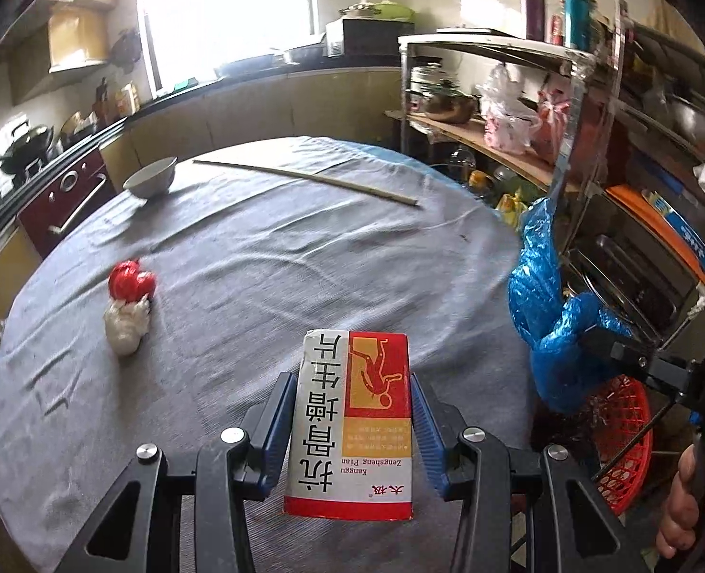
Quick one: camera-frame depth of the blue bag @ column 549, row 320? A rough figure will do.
0.14 m.
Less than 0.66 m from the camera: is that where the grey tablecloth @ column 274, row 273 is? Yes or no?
Yes.
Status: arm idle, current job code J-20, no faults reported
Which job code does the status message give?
J-20
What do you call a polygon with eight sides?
an octagon
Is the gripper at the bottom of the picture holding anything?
Yes, a red and white box with Chinese writing is between its jaws.
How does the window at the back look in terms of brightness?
It is overexposed and appears almost pure white.
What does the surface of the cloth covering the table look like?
wrinkled and creased
